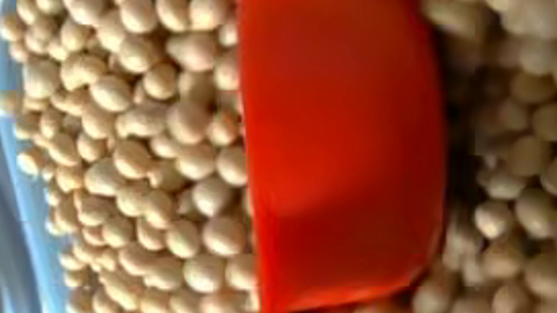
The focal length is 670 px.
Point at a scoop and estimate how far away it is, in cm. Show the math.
Pixel: (345, 125)
Edges: (251, 199), (442, 184)
Size in the image = √((442 - 251)² + (199 - 184)²) = 192 px
Actual size ≈ 2.7 cm
Distance = focal length · actual size / size in the image = 670 · 2.7 / 192 = 9.4 cm
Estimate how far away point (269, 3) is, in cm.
9.2
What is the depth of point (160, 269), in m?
0.12
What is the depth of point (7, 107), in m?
0.14
